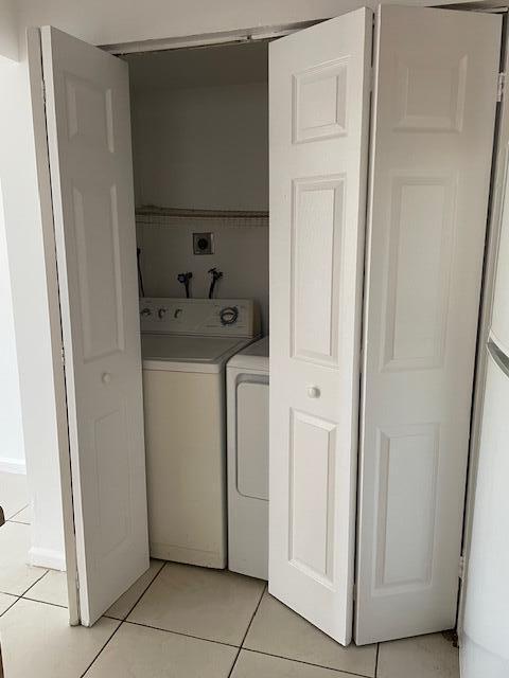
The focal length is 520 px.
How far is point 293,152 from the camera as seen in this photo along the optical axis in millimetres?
1747

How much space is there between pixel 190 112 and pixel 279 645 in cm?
255

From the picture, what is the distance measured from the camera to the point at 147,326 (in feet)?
9.34

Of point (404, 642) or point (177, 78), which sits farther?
point (177, 78)

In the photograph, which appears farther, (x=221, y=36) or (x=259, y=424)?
(x=259, y=424)

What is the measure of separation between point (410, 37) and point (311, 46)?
0.30 meters

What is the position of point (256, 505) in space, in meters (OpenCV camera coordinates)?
(0.01, 0.71, 2.22)

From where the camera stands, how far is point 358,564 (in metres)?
1.83

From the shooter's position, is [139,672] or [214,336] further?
[214,336]

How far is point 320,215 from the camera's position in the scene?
1.70 metres

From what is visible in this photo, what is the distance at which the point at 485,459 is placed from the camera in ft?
4.59

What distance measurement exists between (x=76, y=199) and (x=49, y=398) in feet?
2.96

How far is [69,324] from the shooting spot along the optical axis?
176cm

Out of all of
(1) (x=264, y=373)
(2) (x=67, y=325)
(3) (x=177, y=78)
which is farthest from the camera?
(3) (x=177, y=78)

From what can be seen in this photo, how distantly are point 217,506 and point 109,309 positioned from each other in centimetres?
97

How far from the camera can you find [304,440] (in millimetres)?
1902

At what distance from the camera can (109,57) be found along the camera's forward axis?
1878mm

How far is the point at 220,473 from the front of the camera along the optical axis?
224 cm

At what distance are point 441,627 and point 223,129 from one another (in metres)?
2.50

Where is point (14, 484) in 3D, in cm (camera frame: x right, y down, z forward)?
(-147, 89, 320)

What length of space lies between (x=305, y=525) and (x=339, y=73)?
1556 millimetres

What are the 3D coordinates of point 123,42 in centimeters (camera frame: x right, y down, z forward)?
(-47, -107, 189)

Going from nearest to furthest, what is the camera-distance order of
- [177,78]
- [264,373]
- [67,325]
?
[67,325] → [264,373] → [177,78]
